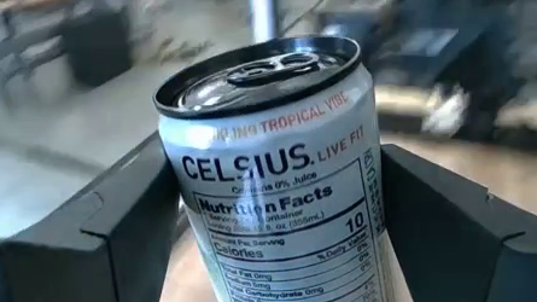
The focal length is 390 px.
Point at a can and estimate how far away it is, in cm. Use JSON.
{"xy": [268, 128], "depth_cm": 8.0}
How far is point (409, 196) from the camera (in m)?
0.09
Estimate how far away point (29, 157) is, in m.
2.56
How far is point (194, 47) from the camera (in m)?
4.18
